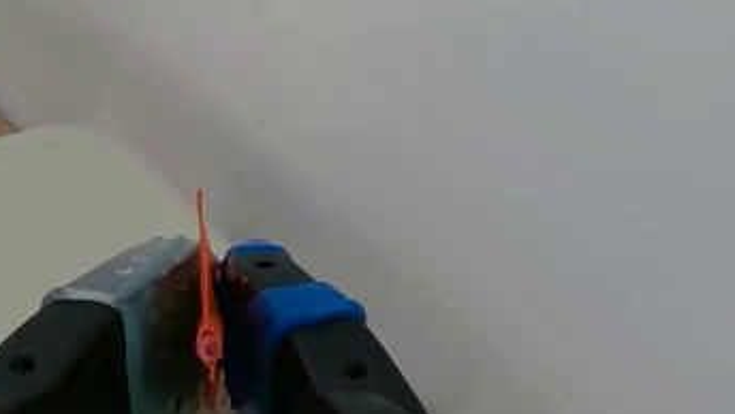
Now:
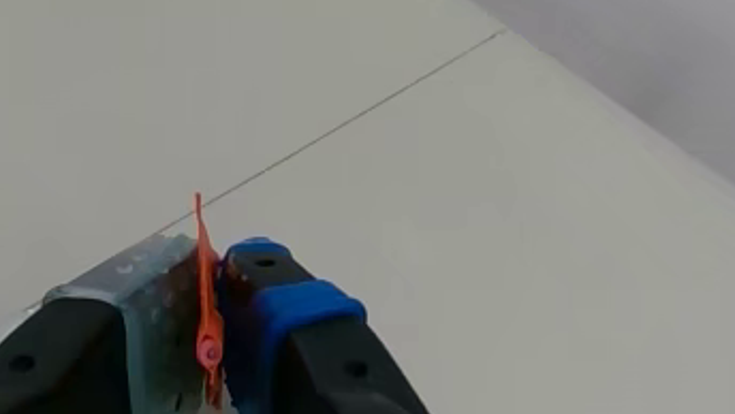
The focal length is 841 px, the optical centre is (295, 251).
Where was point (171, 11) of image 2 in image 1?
hidden
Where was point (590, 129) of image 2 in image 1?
out of view
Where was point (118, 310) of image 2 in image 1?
on the gripper
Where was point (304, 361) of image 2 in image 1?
on the gripper
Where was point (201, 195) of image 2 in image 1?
out of view
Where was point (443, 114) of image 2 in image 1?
out of view
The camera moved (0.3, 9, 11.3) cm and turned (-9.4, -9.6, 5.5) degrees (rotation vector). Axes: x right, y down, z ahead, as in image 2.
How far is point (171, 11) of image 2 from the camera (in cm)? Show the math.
Same point in image 1: hidden, so can't triangulate
Depth by eye ≈ 41.8 cm
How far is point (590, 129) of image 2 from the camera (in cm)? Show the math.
Same point in image 1: out of view, so can't triangulate
Depth by eye ≈ 43.0 cm
